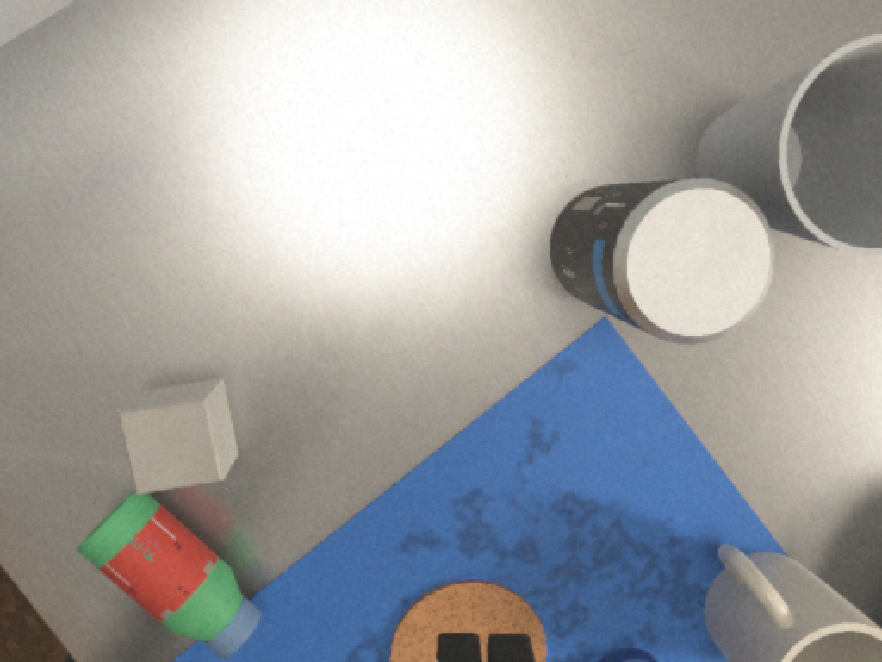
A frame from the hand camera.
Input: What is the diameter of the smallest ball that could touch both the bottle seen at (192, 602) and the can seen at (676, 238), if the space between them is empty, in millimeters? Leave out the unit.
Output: 236
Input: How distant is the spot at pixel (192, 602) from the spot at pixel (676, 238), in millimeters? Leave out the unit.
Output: 294
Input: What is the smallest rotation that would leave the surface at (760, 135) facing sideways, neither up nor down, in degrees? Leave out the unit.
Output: 7
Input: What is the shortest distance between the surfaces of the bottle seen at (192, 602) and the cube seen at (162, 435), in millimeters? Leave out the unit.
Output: 7
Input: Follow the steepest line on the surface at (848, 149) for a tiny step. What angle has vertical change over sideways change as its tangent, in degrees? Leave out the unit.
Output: 83
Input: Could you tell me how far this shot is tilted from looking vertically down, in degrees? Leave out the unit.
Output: 11
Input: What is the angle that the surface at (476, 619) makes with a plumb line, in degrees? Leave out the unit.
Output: 90
